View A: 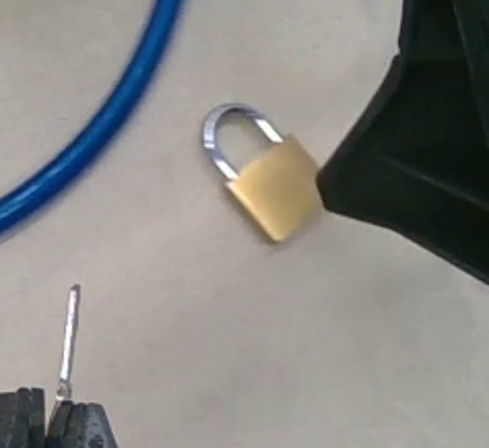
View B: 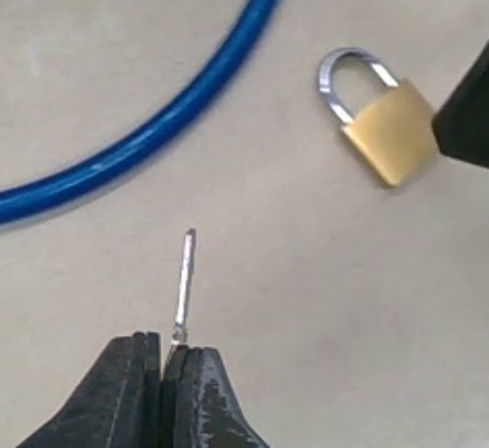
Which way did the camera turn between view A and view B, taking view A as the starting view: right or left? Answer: left
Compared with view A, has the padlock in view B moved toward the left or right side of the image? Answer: right
